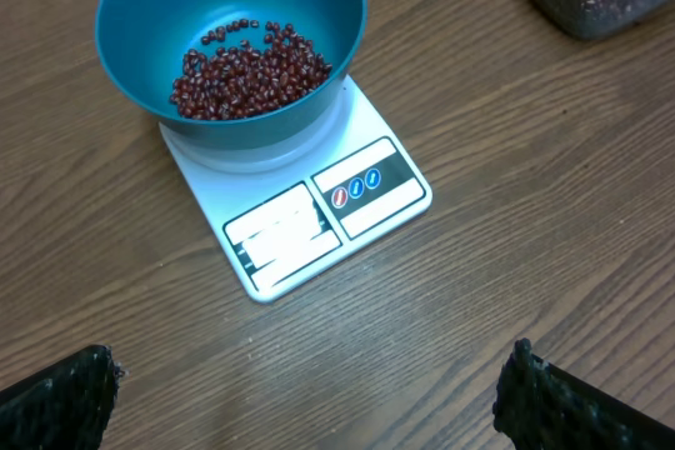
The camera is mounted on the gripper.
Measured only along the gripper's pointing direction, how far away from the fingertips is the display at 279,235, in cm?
18.3
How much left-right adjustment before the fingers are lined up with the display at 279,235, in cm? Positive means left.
2.4
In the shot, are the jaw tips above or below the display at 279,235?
below
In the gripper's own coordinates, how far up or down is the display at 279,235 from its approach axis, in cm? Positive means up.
-6.0
